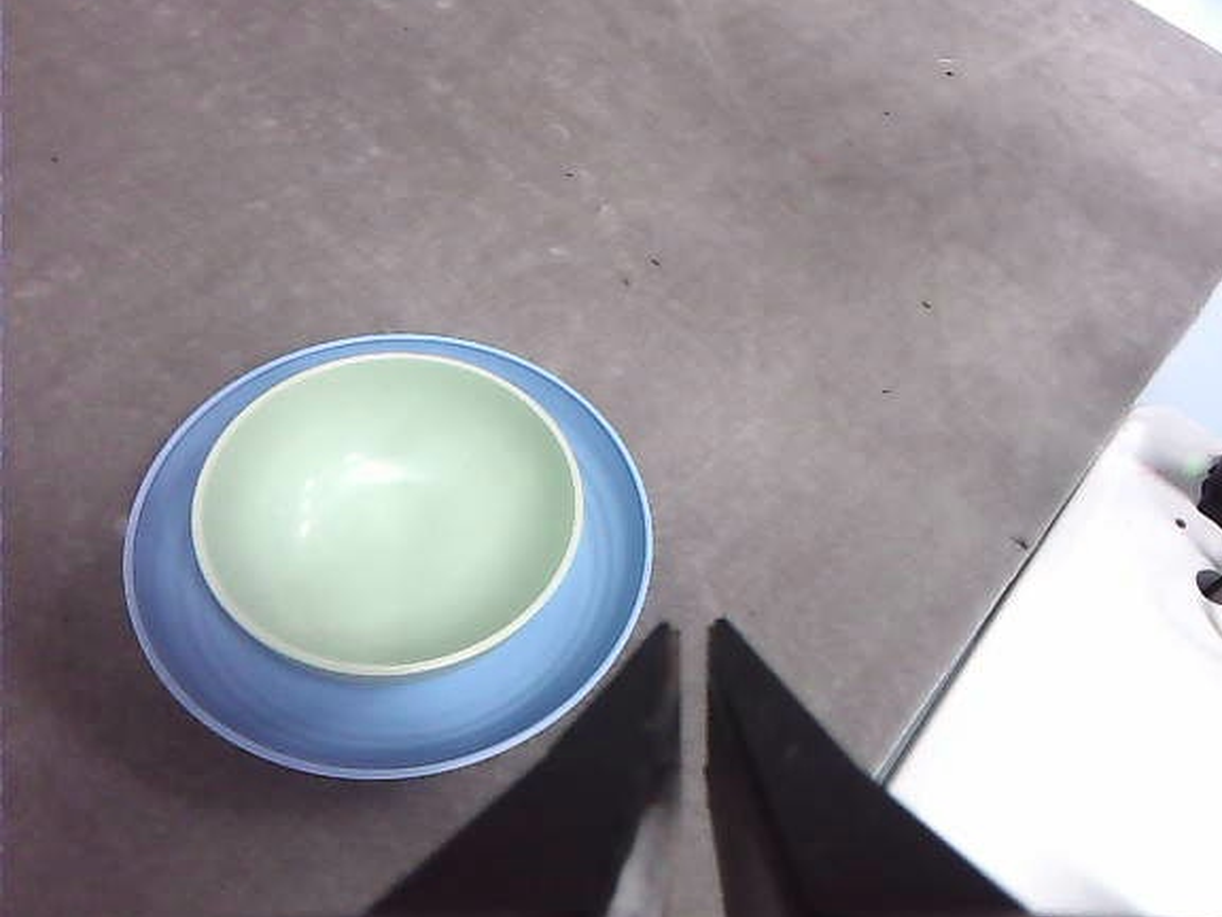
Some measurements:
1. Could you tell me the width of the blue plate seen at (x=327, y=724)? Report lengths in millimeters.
189 millimeters
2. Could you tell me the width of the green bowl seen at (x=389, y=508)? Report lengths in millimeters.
135 millimeters
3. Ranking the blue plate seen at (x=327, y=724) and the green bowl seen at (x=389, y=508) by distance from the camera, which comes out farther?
the green bowl
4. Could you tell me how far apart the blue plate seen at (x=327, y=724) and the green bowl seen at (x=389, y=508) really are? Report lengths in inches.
3.6 inches
